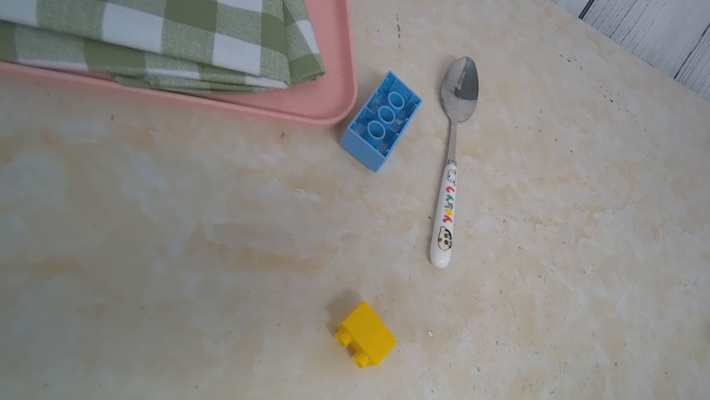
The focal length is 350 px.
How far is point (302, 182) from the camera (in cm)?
22.9
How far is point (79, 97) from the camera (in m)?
0.18
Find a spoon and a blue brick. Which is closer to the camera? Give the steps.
Spoon: at (459, 88), depth ~ 30.5 cm
Blue brick: at (379, 123), depth ~ 24.3 cm
Comparison: 24.3 < 30.5
Closer to the camera: blue brick
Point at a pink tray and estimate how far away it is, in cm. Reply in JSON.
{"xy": [316, 104], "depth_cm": 24.6}
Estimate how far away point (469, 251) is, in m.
0.28
